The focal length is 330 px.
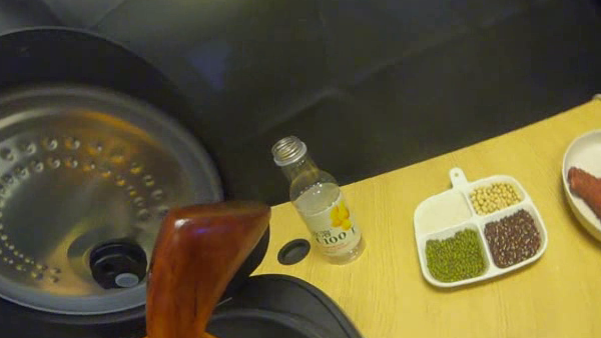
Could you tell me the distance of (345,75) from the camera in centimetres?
56.2

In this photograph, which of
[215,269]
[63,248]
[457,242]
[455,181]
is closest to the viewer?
[215,269]

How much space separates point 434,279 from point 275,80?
44.1 centimetres

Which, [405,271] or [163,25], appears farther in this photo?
[163,25]

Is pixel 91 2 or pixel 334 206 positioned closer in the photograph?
pixel 334 206

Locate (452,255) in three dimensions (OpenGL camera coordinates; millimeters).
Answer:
(200, -109, -362)

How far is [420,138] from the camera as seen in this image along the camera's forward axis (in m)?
0.608

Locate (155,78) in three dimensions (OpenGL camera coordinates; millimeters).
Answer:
(-65, 51, -138)

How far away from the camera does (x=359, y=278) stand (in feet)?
1.370

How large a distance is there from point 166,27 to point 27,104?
49.0 centimetres

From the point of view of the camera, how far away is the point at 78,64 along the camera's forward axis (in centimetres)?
12.0

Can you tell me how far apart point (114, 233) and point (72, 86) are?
0.345ft

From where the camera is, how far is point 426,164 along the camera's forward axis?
0.591 m

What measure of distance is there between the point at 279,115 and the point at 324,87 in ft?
0.340

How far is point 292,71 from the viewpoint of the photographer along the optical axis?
0.562 metres

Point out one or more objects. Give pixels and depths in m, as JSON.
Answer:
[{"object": "wooden spoon", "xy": [193, 273], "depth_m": 0.080}]

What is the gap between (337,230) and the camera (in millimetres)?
419

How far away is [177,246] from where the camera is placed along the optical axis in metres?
0.077
